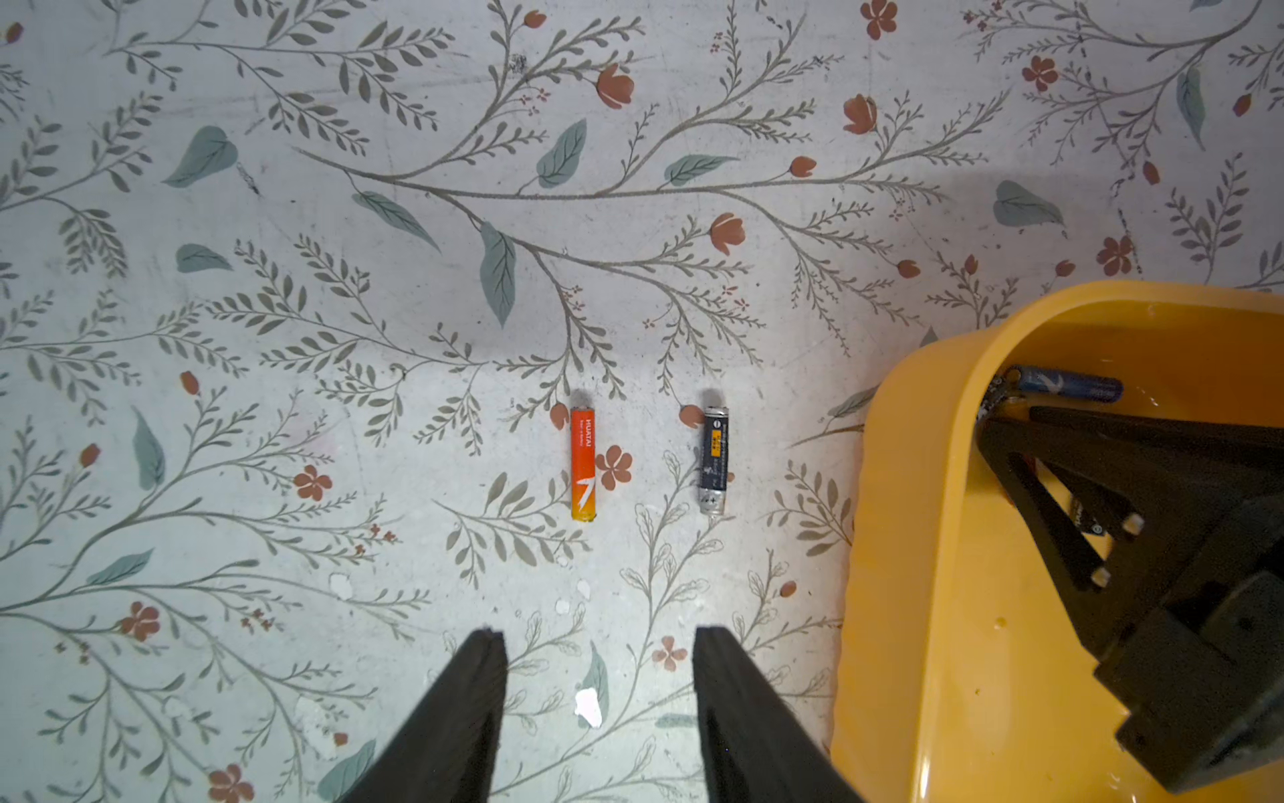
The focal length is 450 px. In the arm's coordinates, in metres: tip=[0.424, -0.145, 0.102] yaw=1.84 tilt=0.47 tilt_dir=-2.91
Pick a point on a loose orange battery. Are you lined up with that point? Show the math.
Loose orange battery: pixel (584, 463)
Spot straight below the gripper: (608, 522)
Gap right in the picture ≈ -0.010 m
Gap up in the picture ≈ 0.025 m
Picture right, in the arm's axes = (cos(yaw), sin(yaw)) = (cos(1.84), sin(1.84)) = (-0.266, 0.964)
Picture up, in the arm's axes = (-sin(yaw), cos(yaw)) = (-0.964, -0.266)
Move = gap right · picture right + gap up · picture up = -0.010 · (-0.266, 0.964) + 0.025 · (-0.964, -0.266) = (-0.021, -0.016) m
New position = tip + move = (0.424, -0.145) + (-0.021, -0.016) = (0.403, -0.161) m
Length of the move = √((-0.021)² + (-0.016)²) = 0.026 m
Lined up (within 0.02 m)? 0.026 ≥ 0.02, so no
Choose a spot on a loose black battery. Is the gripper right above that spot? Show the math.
Loose black battery: pixel (714, 460)
Spot straight below the gripper: (608, 522)
Gap right in the picture ≈ 0.044 m
Gap up in the picture ≈ 0.026 m
Picture right, in the arm's axes = (cos(yaw), sin(yaw)) = (cos(1.84), sin(1.84)) = (-0.266, 0.964)
Picture up, in the arm's axes = (-sin(yaw), cos(yaw)) = (-0.964, -0.266)
Move = gap right · picture right + gap up · picture up = 0.044 · (-0.266, 0.964) + 0.026 · (-0.964, -0.266) = (-0.037, 0.035) m
New position = tip + move = (0.424, -0.145) + (-0.037, 0.035) = (0.387, -0.110) m
Length of the move = √((-0.037)² + 0.035²) = 0.051 m
Lined up (within 0.02 m)? 0.051 ≥ 0.02, so no
